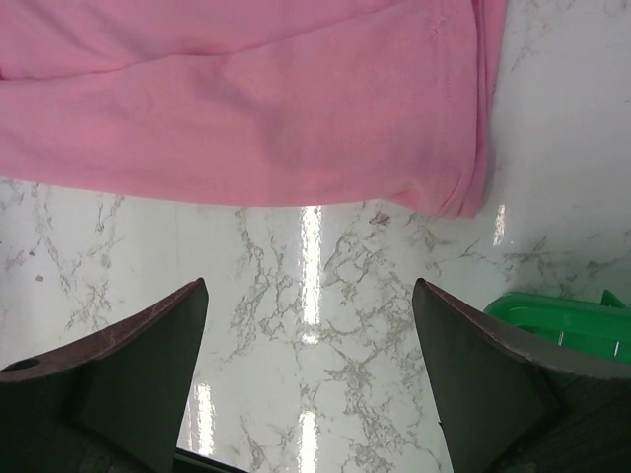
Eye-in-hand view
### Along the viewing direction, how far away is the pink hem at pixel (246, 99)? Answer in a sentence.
The estimated depth of the pink hem at pixel (246, 99) from the camera is 10.4 inches.

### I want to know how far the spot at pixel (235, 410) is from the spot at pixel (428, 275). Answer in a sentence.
From the spot at pixel (235, 410) to the spot at pixel (428, 275) it is 7.8 inches.

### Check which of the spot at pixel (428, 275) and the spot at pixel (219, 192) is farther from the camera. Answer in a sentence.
As for the spot at pixel (428, 275) and the spot at pixel (219, 192), the farther away is the spot at pixel (219, 192).

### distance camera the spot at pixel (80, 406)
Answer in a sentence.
The estimated depth of the spot at pixel (80, 406) from the camera is 2.7 inches.

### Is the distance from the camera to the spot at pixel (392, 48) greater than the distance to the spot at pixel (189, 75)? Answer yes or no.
no

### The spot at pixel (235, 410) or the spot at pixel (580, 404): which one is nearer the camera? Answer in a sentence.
Of the spot at pixel (235, 410) and the spot at pixel (580, 404), nearest the camera position is the spot at pixel (580, 404).

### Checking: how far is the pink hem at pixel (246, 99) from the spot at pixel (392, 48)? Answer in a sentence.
As the crow flies, the pink hem at pixel (246, 99) to the spot at pixel (392, 48) is 4.0 inches.

